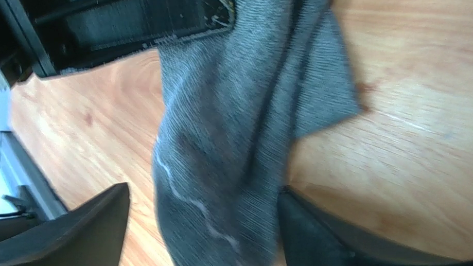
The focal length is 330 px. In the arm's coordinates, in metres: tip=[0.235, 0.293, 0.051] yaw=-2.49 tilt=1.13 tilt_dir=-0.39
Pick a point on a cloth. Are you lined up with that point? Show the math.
Cloth: pixel (258, 83)
Spot straight below the gripper: (209, 192)
Offset right in the picture: about 0.020 m
Offset up in the picture: about 0.049 m
Picture right, in the arm's axes = (cos(yaw), sin(yaw)) = (cos(-2.49), sin(-2.49)) = (-0.795, -0.606)
Picture up, in the arm's axes = (-sin(yaw), cos(yaw)) = (0.606, -0.795)
Move = offset right * picture right + offset up * picture up = 0.020 * (-0.795, -0.606) + 0.049 * (0.606, -0.795) = (0.014, -0.051) m
Target = tip + move = (0.235, 0.293) + (0.014, -0.051) = (0.249, 0.242) m
Length of the move = sqrt(0.014^2 + (-0.051)^2) = 0.053 m
Lined up (within 0.02 m)? 0.053 >= 0.02, so no
